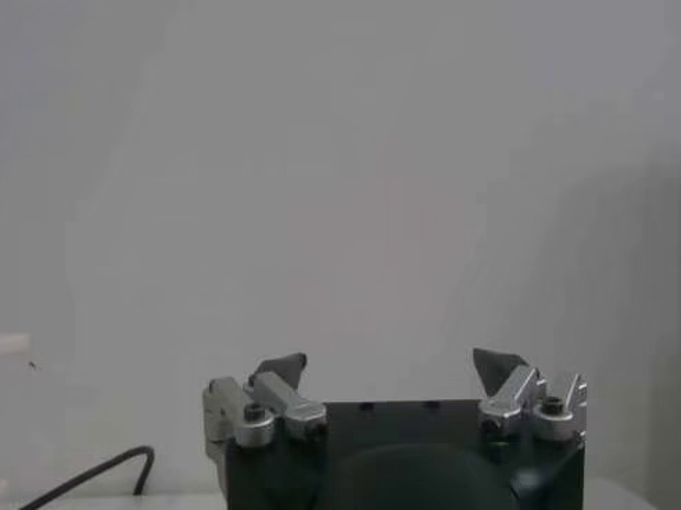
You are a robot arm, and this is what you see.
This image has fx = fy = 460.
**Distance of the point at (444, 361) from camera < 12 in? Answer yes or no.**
No.

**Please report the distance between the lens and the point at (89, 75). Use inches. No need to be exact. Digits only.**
20

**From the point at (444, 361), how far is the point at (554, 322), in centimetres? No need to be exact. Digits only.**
14

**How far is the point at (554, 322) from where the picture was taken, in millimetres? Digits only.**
506

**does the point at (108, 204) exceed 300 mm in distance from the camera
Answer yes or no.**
Yes.

